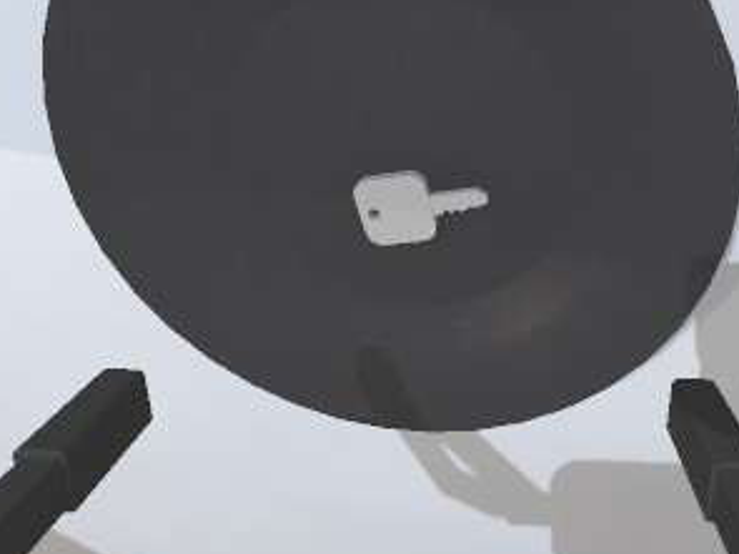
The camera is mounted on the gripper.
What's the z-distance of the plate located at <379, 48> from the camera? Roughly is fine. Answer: approximately 176 millimeters
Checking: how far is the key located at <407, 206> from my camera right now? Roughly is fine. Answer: approximately 200 millimeters
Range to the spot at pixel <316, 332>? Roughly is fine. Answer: approximately 236 millimeters
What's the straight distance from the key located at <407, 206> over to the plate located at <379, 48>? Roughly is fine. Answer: approximately 49 millimeters
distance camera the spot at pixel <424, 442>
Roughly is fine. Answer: approximately 275 millimeters
